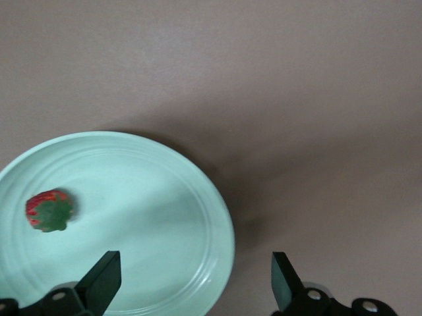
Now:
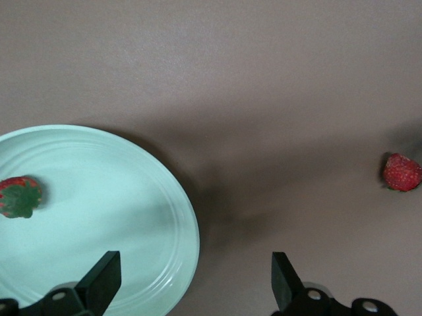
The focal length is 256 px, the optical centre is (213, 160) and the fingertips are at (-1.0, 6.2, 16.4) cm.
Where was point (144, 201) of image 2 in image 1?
[173, 201]
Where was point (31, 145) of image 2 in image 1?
[58, 155]
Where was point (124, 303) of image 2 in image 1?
[161, 306]
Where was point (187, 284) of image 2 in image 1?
[225, 281]
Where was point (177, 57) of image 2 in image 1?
[194, 53]
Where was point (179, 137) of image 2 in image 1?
[202, 132]
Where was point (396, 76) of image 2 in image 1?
out of view
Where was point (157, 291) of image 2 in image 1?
[194, 292]
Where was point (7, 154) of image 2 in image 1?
[35, 167]
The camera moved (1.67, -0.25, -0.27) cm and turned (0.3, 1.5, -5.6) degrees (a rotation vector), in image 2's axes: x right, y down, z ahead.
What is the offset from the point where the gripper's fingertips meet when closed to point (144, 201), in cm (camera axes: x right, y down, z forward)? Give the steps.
In image 1: (173, 201)
Lens distortion: small
With the camera's turn undone = (173, 201) rotated by (-0.3, -1.5, 5.6) degrees = (162, 198)
Disparity in x = 162 - 144 = 18 px
Pixels from centre = 162 - 213 = -51 px
Depth = (focal length × move right - pixels from centre × move ahead) / disparity = (256 × 1.67 - (-51) × (-0.27)) / 18 = (427.52 - 13.77) / 18 = 413.75 / 18 = 23.0 cm
Right of the camera = (x - centre x) × depth / focal length = (144 - 213) × 23.0 / 256 = -6.2 cm
Down from the camera = (y - centre y) × depth / focal length = (201 - 160) × 23.0 / 256 = 3.7 cm
From the fingertips = (right, down, depth) - fingertips = (-6.2, 3.7, 23.0) - (-1.0, 6.2, 16.4) = (-5.2, -2.5, 6.6) cm
Is that point where the fingertips would close? no
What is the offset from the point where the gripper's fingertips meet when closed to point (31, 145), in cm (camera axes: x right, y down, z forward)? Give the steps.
In image 1: (58, 155)
Lens distortion: small
With the camera's turn undone = (58, 155) rotated by (-0.3, -1.5, 5.6) degrees = (50, 141)
Disparity in x = 50 - 31 = 19 px
Pixels from centre = 50 - 213 = -163 px
Depth = (focal length × move right - pixels from centre × move ahead) / disparity = (256 × 1.67 - (-163) × (-0.27)) / 19 = (427.52 - 44.01) / 19 = 383.51 / 19 = 20.2 cm
Right of the camera ≈ -14.5 cm
Down from the camera ≈ -1.3 cm
From the fingertips = (right, down, depth) - fingertips = (-14.5, -1.3, 20.2) - (-1.0, 6.2, 16.4) = (-13.5, -7.5, 3.8) cm
Is that point where the fingertips would close? no
